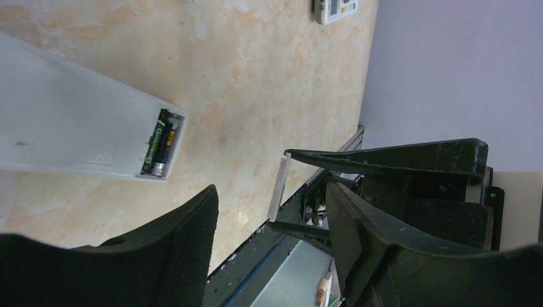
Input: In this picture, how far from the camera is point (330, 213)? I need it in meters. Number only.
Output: 0.140
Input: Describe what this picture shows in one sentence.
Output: A robot's dark gripper fingers are seen over a beige marbled surface with a white object holding batteries, a small white item at the top edge, and a black mechanical part on the right.
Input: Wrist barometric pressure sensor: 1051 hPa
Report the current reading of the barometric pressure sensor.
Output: The barometric pressure sensor reads 1051 hPa.
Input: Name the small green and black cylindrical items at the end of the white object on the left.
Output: Batteries
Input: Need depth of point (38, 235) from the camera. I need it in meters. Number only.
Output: 0.147
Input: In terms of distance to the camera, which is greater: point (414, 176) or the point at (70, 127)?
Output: point (414, 176)
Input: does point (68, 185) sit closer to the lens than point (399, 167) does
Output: Yep.
